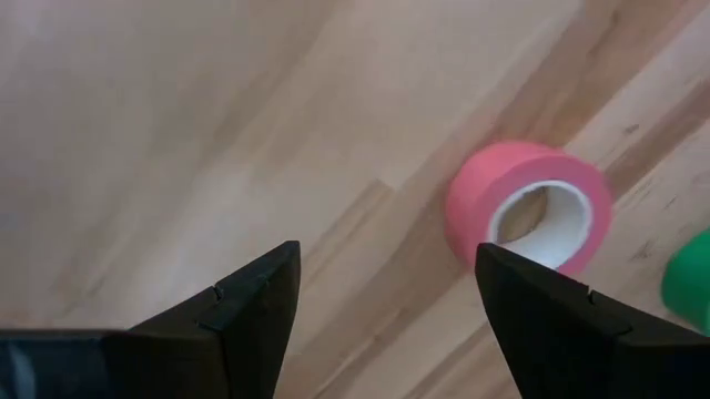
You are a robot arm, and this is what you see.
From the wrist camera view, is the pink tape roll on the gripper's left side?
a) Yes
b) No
b) No

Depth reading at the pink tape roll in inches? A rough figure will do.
5 inches.

